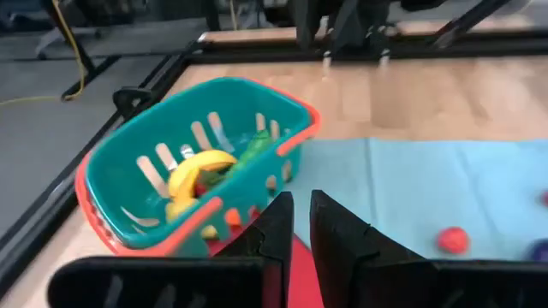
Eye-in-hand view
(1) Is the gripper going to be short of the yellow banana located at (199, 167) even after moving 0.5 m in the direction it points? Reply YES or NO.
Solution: NO
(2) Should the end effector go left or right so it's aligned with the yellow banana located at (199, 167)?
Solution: left
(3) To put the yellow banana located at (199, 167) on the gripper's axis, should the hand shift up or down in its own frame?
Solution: down
